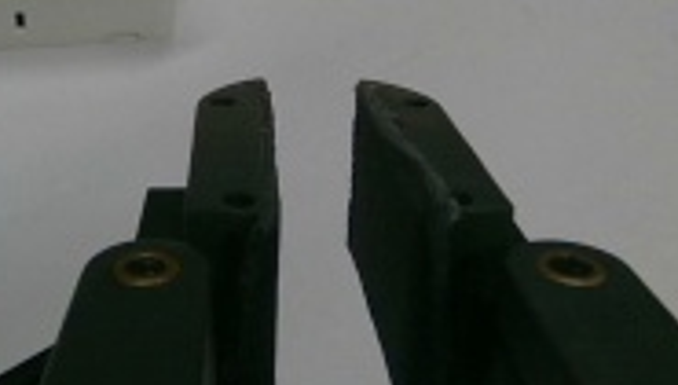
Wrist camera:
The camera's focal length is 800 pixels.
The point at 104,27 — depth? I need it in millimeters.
About 215 millimeters from the camera.
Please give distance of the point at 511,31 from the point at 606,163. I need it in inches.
Roughly 2.0 inches.
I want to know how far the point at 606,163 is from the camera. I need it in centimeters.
Estimated at 24.8 centimeters.
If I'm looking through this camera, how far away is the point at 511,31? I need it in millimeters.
261 millimeters.
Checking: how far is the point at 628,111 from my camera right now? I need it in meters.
It's about 0.259 meters away.
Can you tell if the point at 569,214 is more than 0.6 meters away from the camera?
no
